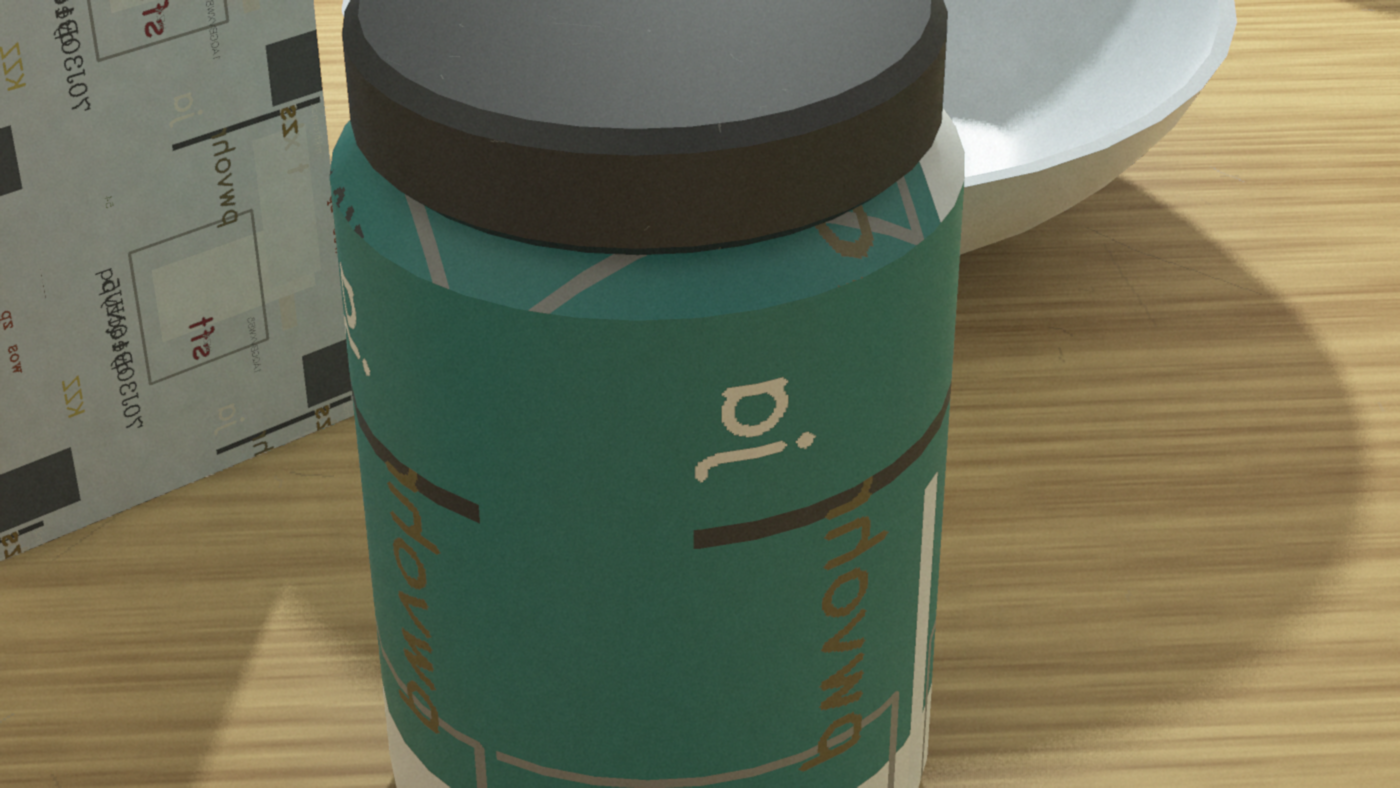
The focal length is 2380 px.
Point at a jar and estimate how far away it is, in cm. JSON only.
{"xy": [651, 384], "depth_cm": 25.5}
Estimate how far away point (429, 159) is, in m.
0.253
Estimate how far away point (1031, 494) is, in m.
0.386
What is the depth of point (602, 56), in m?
0.257
